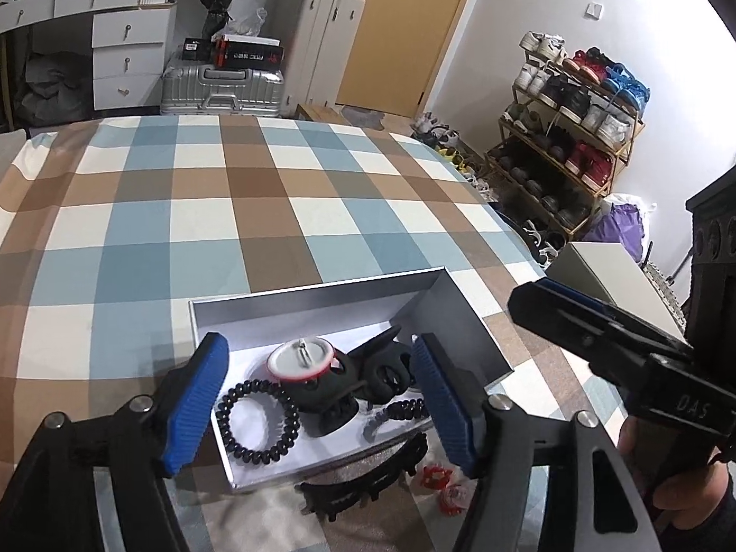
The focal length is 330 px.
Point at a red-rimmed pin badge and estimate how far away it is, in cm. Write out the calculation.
Pixel: (301, 361)
Edge pixels: (266, 366), (334, 355)
Apparent size = √((334 - 266)² + (366 - 355)²) = 69 px
Real size ≈ 4.1 cm
Distance = focal length × real size / apparent size = 330 × 4.1 / 69 = 19.6 cm
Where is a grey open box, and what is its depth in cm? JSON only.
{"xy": [320, 303], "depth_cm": 20.5}
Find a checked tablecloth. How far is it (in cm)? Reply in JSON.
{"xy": [213, 191], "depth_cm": 33.2}
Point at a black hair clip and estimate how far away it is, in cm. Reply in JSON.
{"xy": [365, 481], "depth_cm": 16.1}
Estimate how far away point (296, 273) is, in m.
0.280
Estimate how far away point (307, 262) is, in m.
0.293
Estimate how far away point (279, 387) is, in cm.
18.3
